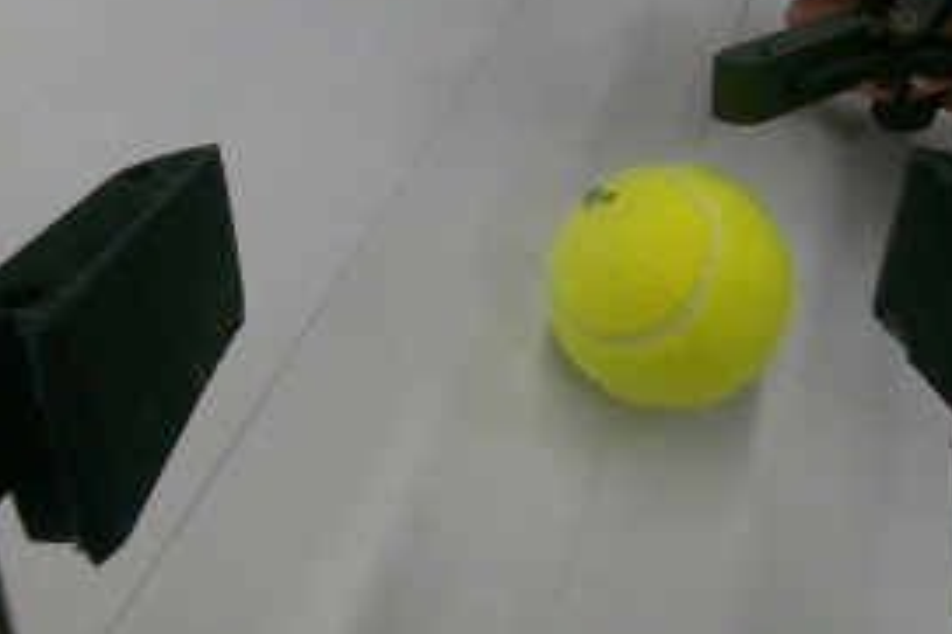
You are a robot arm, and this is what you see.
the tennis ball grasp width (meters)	0.061
